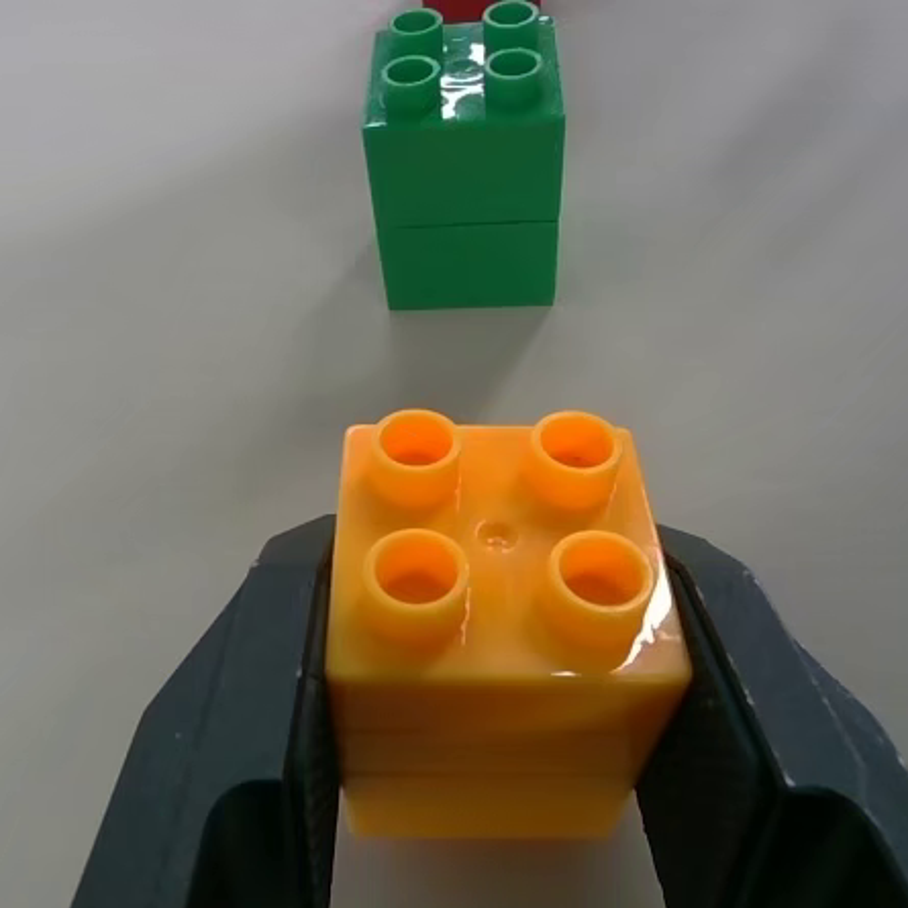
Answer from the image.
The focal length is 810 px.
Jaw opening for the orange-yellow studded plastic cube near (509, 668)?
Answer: ~3.1 cm
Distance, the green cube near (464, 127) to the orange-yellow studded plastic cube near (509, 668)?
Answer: ~9.2 cm
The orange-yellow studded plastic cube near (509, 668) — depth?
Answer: ~6.8 cm
